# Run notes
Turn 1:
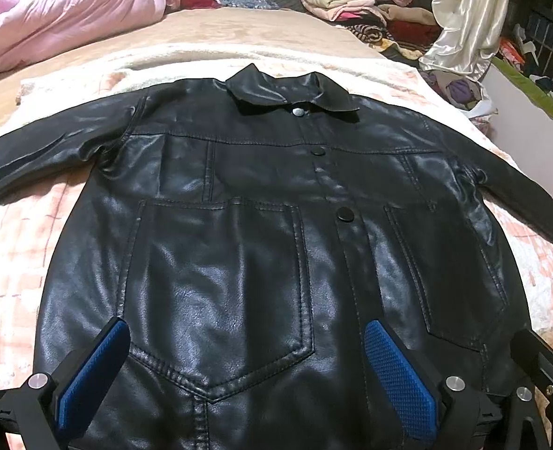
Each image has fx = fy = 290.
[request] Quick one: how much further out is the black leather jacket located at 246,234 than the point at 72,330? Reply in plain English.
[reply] Relative to the point at 72,330, the black leather jacket located at 246,234 is further back by 0.072 m.
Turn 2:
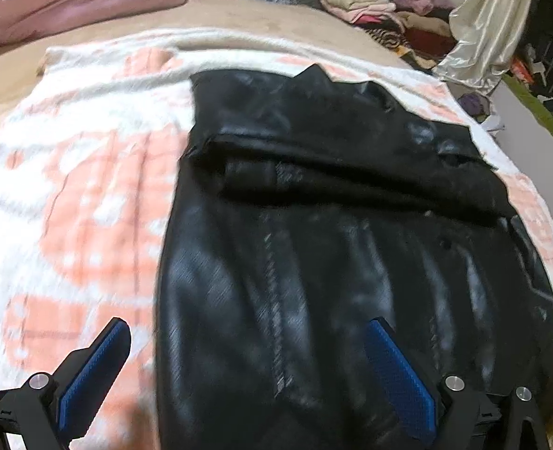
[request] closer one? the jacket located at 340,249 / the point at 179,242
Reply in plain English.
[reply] Comparing the jacket located at 340,249 and the point at 179,242, the smaller distance from the camera belongs to the point at 179,242.
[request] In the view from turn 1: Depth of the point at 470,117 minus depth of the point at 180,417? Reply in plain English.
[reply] Behind the point at 180,417, at a greater camera distance, sits the point at 470,117, by 1.105 m.
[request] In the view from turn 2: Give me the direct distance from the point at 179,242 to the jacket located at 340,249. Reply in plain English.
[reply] In the real scene, the point at 179,242 and the jacket located at 340,249 are separated by 0.108 m, point to point.
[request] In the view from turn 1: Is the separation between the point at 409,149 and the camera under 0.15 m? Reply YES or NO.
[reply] NO
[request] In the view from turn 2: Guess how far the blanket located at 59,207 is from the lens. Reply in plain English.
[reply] The distance between the lens and the blanket located at 59,207 is 0.171 m.
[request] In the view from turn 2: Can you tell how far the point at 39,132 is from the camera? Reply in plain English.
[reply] From where the picture was taken, the point at 39,132 is about 0.219 m away.
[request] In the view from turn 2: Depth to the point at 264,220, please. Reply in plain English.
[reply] The z-distance from the camera to the point at 264,220 is 0.199 m.
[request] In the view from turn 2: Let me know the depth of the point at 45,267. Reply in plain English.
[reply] The point at 45,267 lies at roughly 0.138 m from the camera.
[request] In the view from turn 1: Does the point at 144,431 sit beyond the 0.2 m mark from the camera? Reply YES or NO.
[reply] NO
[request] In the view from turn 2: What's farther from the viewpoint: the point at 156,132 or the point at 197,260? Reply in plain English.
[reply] Of the point at 156,132 and the point at 197,260, the more distant from the viewpoint is the point at 156,132.
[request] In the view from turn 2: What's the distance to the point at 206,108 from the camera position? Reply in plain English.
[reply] From the lens, the point at 206,108 is about 0.245 m away.
